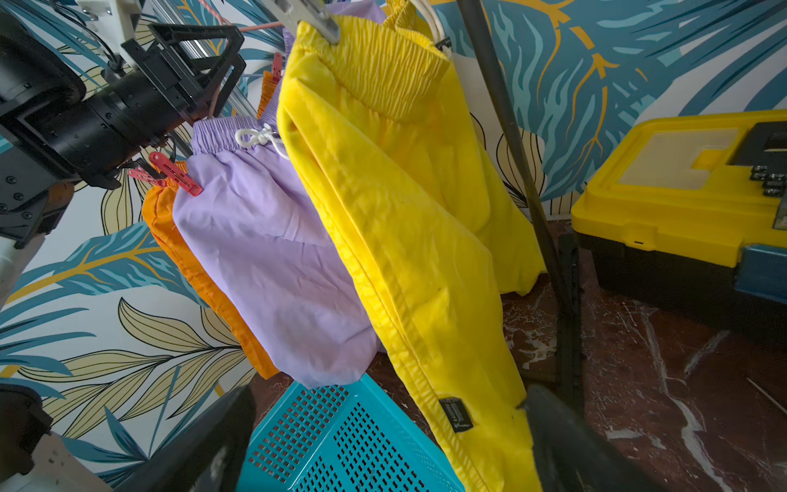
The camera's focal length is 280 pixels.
Operator: Hey, is the yellow-lidded black plastic toolbox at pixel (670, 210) within 0.2 m of your fingertips right now?
A. Yes B. No
Robot: B. No
